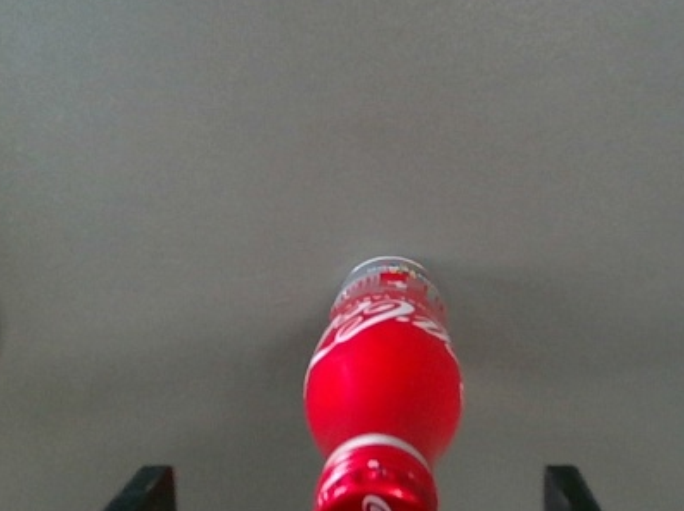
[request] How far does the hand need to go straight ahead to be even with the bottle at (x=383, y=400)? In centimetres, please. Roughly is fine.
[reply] 3 cm
